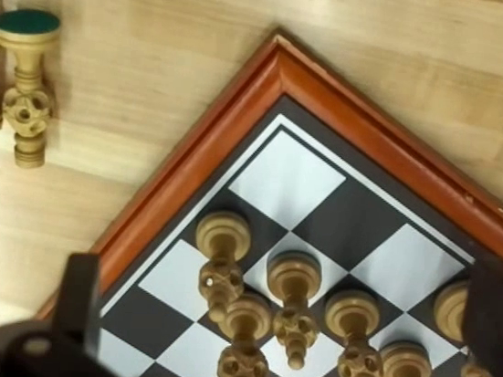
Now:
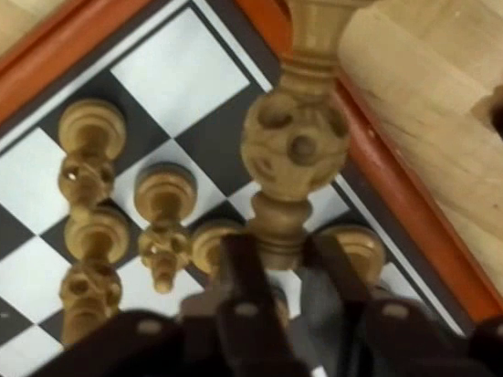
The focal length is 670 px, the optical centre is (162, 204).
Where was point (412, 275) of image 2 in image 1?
hidden
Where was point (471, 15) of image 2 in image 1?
[460, 79]
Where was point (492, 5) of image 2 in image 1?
[476, 66]
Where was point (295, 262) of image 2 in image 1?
moved
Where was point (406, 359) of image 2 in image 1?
on the gripper
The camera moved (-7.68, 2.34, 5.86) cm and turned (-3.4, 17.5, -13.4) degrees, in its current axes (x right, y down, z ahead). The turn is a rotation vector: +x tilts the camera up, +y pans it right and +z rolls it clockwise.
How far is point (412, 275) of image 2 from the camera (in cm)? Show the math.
Same point in image 1: hidden, so can't triangulate
Estimated depth: about 32.2 cm
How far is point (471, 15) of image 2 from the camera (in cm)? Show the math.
Same point in image 1: (460, 79)
Lens distortion: small
Corrected for the turn = (460, 79) rotated by (3.4, -17.5, 13.4) degrees = (264, 95)
Disparity in x = 264 - 471 = -207 px
Pixels from centre = 264 - 162 = 102 px
Depth = (focal length * move right - pixels from centre * move ahead) / disparity = (670 * (-7.68) - 102 * 5.86) / (-207) = (-5145.6 - 597.72) / (-207) = -5743.32 / (-207) = 27.7 cm
